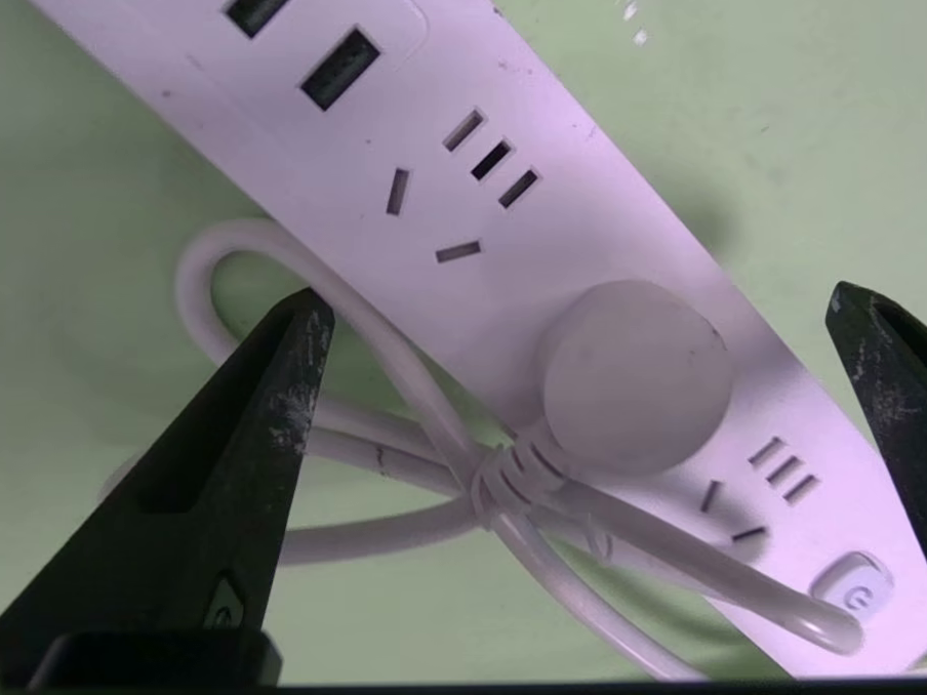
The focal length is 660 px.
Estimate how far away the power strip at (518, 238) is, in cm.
10.1
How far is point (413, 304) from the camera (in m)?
0.102
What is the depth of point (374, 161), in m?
0.096
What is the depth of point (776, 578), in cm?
12.6
